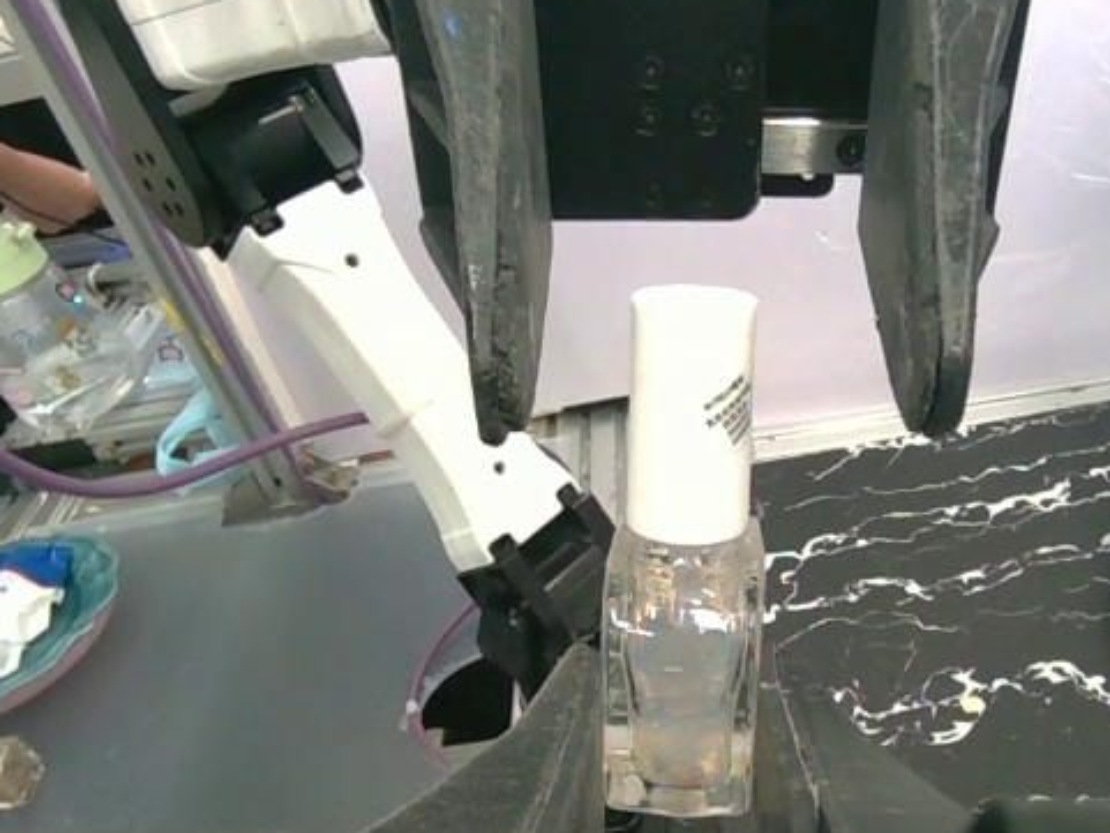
Q: Reading the photo as a north-up map, which of the cap at (691, 409) or the polish bottle at (684, 568) would you reach first when walking in from its southern edge?
A: The polish bottle
Q: Cutting away the image from the top down, is the cap at (691, 409) gone before the polish bottle at (684, 568)?
A: Yes
